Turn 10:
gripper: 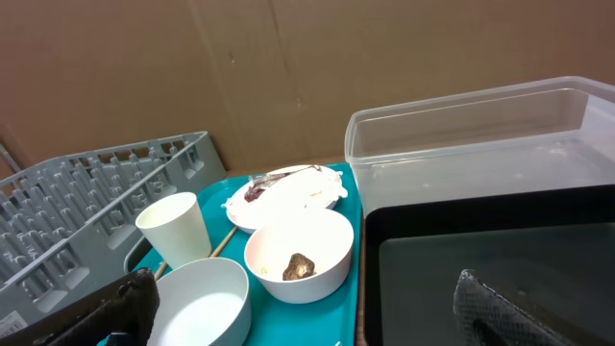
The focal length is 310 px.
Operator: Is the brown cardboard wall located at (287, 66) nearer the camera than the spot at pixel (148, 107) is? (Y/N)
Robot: Y.
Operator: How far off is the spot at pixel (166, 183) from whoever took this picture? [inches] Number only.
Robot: 20.4
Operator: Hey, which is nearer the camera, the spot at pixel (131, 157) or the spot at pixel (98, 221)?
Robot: spot at pixel (98, 221)
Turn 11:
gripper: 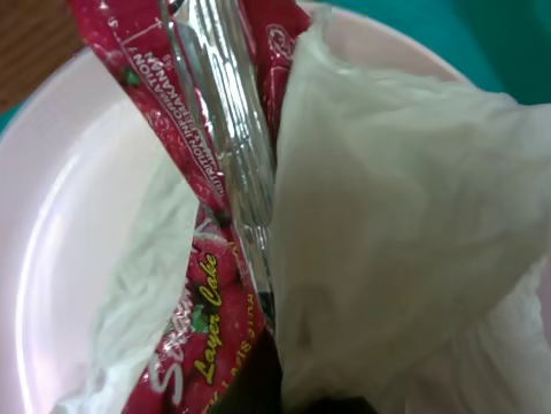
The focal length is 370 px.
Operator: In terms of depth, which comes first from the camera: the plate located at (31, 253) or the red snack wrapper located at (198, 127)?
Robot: red snack wrapper
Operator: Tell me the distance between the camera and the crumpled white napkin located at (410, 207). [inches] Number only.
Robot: 3.9
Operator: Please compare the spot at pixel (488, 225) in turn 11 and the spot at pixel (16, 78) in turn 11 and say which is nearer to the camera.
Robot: spot at pixel (488, 225) in turn 11
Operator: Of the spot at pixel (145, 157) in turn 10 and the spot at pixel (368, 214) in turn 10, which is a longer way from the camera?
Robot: spot at pixel (145, 157) in turn 10
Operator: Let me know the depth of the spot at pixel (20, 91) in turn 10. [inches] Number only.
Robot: 29.3
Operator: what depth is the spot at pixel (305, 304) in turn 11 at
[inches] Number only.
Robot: 3.7
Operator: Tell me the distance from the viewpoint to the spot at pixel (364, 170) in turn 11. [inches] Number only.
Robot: 4.0
